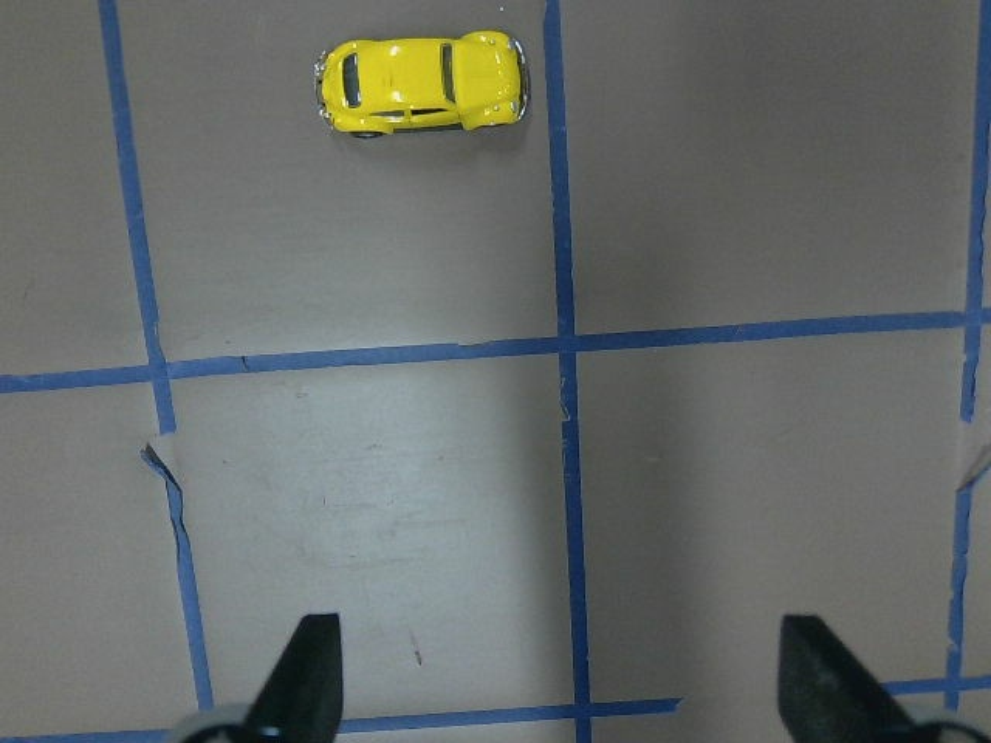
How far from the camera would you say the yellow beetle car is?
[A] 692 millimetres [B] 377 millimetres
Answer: B
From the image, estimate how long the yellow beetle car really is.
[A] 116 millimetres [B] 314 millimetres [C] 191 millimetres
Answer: A
